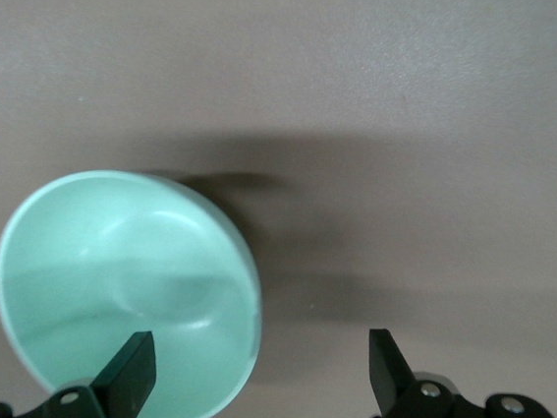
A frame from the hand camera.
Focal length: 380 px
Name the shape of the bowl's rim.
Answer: Round, roughly circular
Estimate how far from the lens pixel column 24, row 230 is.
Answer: 7.4 inches
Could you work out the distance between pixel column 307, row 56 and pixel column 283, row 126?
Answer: 1.4 inches
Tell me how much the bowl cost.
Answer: I can't tell the bowl's price from a photo.
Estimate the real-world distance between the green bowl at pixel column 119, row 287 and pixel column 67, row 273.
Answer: 1.2 inches
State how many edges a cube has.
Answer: A cube has 12 edges.
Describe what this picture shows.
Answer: A mint-green bowl sits on a plain greyish surface, casting soft shadows, with the two black fingers of a gripper at the bottom edge.
